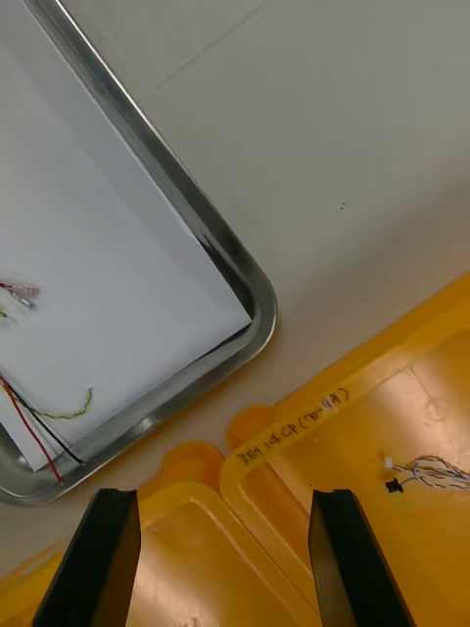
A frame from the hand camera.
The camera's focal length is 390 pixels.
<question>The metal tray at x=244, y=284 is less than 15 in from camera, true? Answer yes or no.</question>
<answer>Yes</answer>
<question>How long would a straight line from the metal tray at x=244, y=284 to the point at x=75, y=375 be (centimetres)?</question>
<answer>I get 14.6 cm.</answer>
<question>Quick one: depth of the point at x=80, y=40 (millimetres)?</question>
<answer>About 240 mm from the camera.</answer>
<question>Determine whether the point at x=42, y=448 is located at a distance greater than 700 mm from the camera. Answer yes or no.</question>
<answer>No</answer>
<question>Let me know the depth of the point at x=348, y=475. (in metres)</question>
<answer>Around 0.310 m.</answer>
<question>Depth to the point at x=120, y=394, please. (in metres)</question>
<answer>0.294 m from the camera.</answer>
